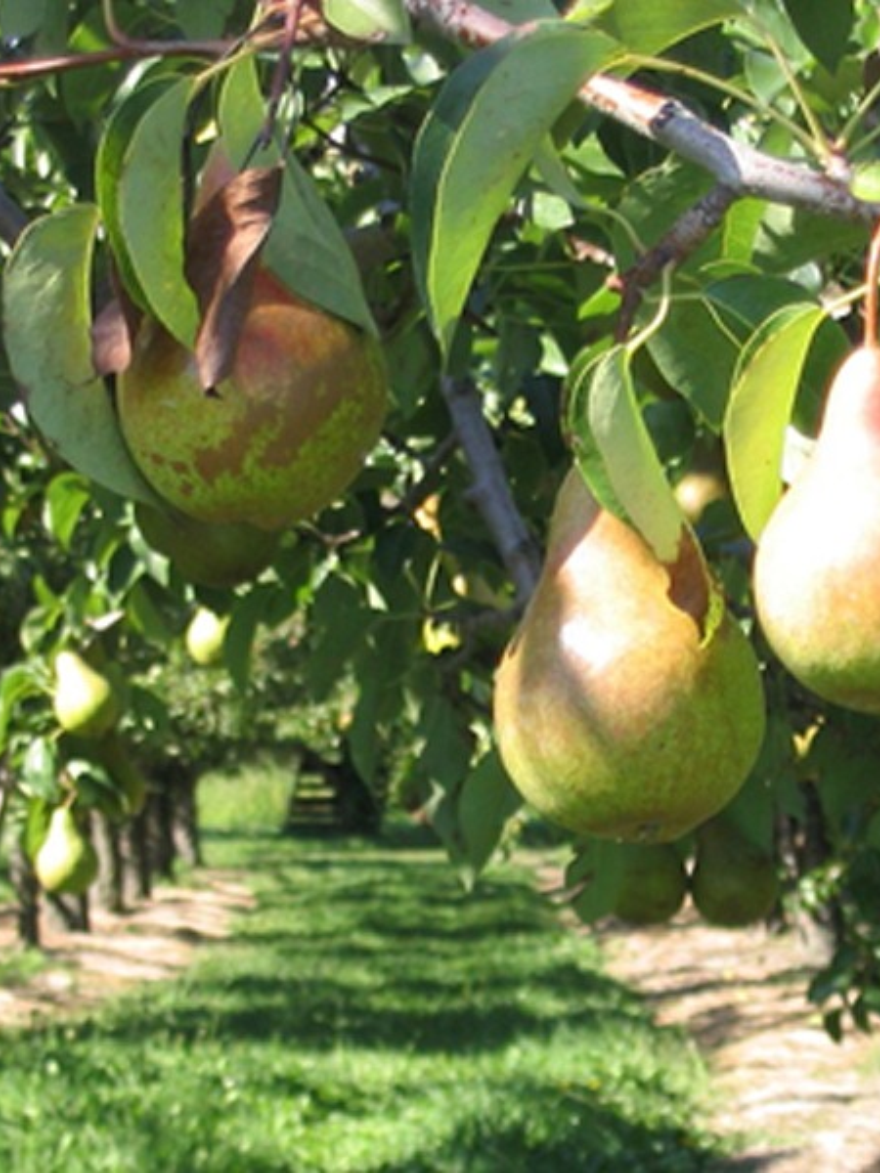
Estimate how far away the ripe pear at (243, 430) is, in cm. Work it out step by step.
Endpoints: (114, 397), (388, 397)
Physical size ≈ 15.0 cm
Size in the image = 388 - 114 = 274 px
Focal length ≈ 2080 px
Distance = focal length × physical size / size in the image = 2080 × 15.0 / 274 = 113.9 cm
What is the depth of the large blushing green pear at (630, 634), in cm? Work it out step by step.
Endpoints: (576, 473), (576, 835)
Physical size ≈ 18.9 cm
Size in the image = 835 - 473 = 362 px
Distance = focal length × physical size / size in the image = 2080 × 18.9 / 362 = 108.6 cm
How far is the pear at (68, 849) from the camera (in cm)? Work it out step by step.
Endpoints: (63, 804), (63, 893)
Physical size ≈ 16.8 cm
Size in the image = 893 - 804 = 89 px
Distance = focal length × physical size / size in the image = 2080 × 16.8 / 89 = 392.6 cm
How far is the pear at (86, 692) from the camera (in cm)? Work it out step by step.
Endpoints: (77, 651), (77, 736)
Physical size ≈ 13.2 cm
Size in the image = 736 - 651 = 85 px
Distance = focal length × physical size / size in the image = 2080 × 13.2 / 85 = 323.0 cm
